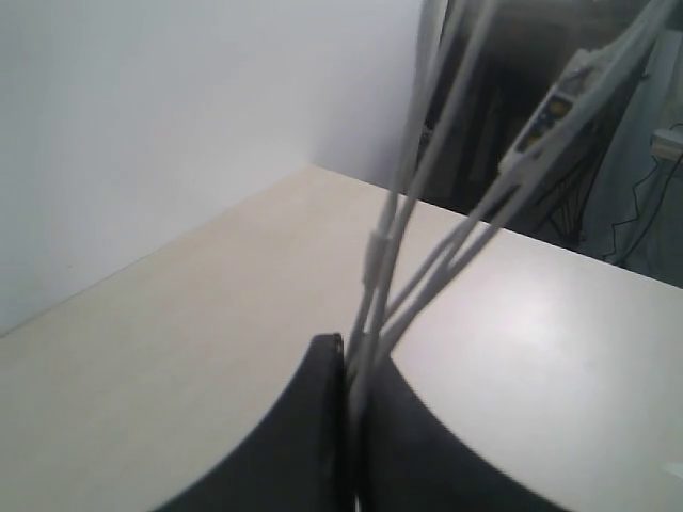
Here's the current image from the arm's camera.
The spot at (328,143) sits 1.105 meters from the camera.
The picture puts the spot at (93,201) at a depth of 0.629 meters.
Of the spot at (203,131) and the spot at (69,357), nearest the camera position is the spot at (69,357).
The spot at (224,306) lies at roughly 0.673 meters from the camera.
In this image, the depth of the spot at (466,435) is roughly 0.538 meters.
